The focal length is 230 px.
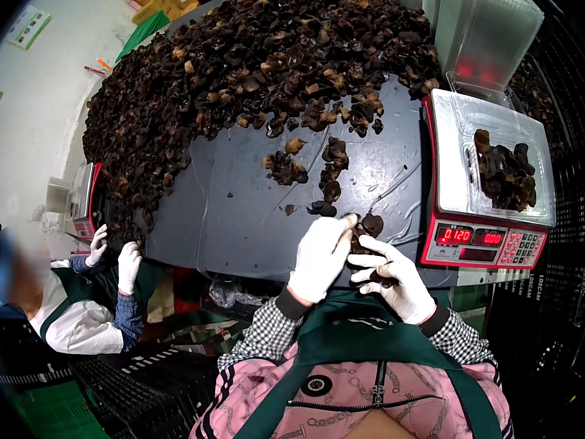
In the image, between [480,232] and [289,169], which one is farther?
[289,169]

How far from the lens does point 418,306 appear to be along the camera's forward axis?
0.907 feet

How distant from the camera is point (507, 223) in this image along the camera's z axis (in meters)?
0.248

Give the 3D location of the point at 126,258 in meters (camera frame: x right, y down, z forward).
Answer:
(-0.490, 0.117, 0.523)

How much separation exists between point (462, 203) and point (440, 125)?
130 mm

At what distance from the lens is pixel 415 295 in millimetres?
281

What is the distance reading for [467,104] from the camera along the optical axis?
25.9 cm

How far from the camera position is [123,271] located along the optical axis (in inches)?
20.50

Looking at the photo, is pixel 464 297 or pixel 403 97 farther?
pixel 464 297

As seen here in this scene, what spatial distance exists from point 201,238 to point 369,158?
0.417 metres

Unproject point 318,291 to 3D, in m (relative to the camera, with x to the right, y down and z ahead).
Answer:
(0.039, 0.112, 0.333)

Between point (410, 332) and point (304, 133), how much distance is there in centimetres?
42.1

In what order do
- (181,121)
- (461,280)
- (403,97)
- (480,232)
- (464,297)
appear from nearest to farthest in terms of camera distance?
(480,232), (461,280), (403,97), (181,121), (464,297)

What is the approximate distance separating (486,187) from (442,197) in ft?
0.269

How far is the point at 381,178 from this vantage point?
0.404 meters

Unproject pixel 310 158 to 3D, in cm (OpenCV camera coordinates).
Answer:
(3.6, -12.5, 44.8)

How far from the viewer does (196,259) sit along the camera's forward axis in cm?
50.9

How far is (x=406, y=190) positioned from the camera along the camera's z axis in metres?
0.387

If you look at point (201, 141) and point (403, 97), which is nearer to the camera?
point (403, 97)

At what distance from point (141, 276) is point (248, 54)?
2.772 ft

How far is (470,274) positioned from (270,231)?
42.8cm

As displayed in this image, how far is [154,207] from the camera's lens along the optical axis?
0.560 metres

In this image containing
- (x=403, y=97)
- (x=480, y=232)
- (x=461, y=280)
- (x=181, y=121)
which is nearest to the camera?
(x=480, y=232)
